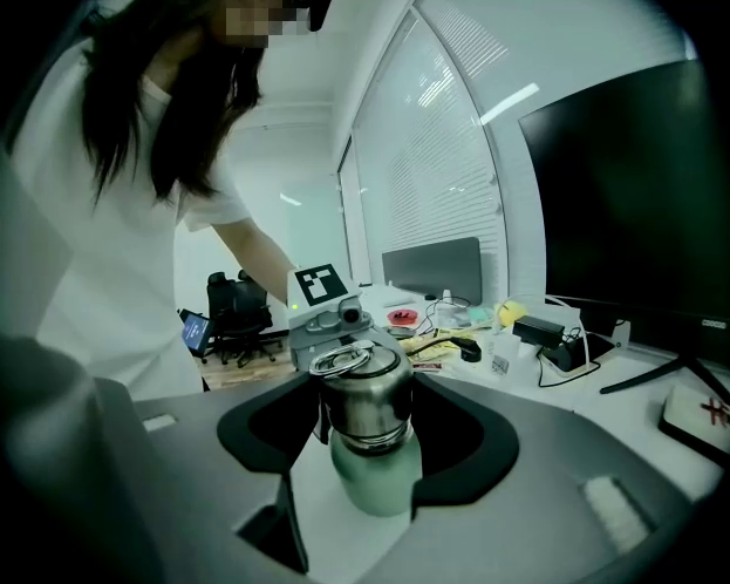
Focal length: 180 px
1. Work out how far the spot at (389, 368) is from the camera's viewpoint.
0.09 metres.
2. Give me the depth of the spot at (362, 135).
1.24 metres.
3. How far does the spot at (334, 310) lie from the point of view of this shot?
0.20 metres.
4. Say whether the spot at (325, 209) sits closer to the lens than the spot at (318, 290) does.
No.
